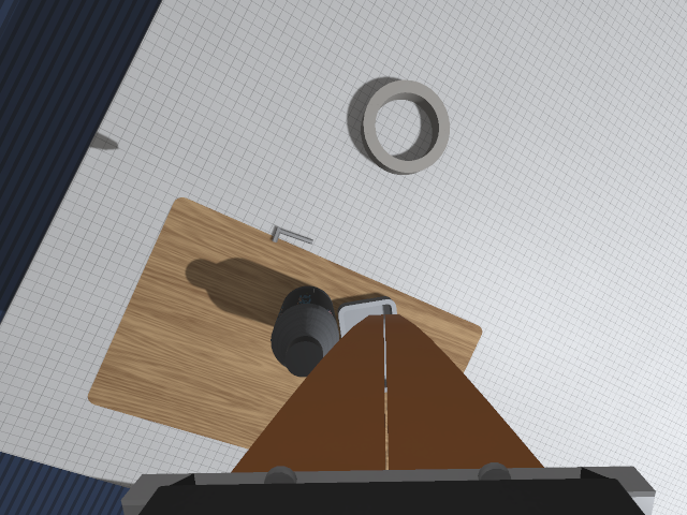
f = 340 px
Which object lies further away from the lens, the hex key seen at (290, 234) or the bottle seen at (304, 329)? -> the hex key
Which object lies further away from the lens, pixel (632, 368) or pixel (118, 76)? -> pixel (118, 76)
Which object lies further away from the lens, pixel (281, 16) or pixel (539, 365)? -> pixel (539, 365)
